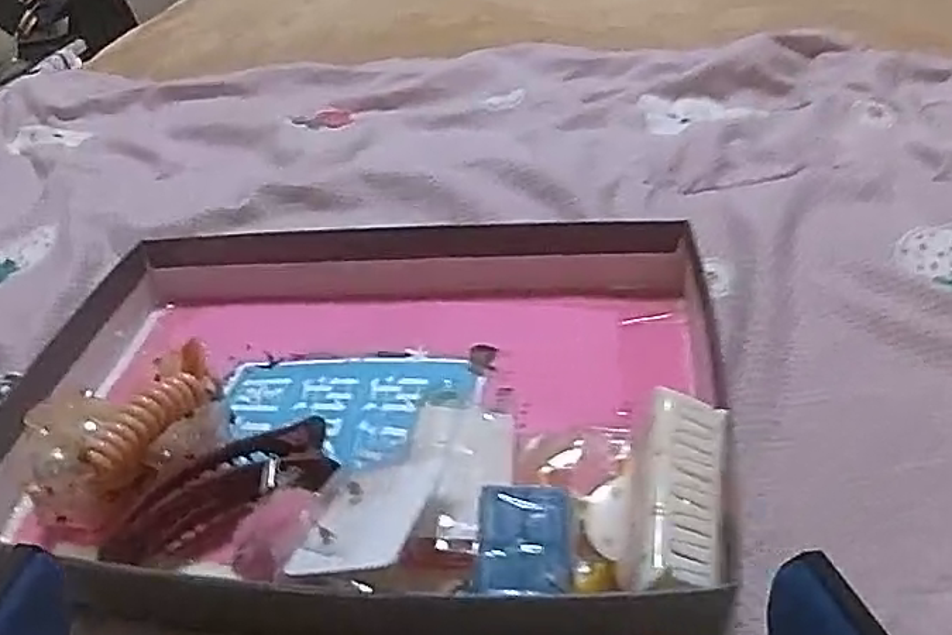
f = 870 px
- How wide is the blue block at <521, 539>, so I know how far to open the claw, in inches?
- 1.2 inches
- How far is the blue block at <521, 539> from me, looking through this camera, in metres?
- 0.262 metres
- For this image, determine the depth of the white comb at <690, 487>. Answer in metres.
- 0.260 metres
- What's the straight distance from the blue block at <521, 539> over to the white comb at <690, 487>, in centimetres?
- 5.6 centimetres
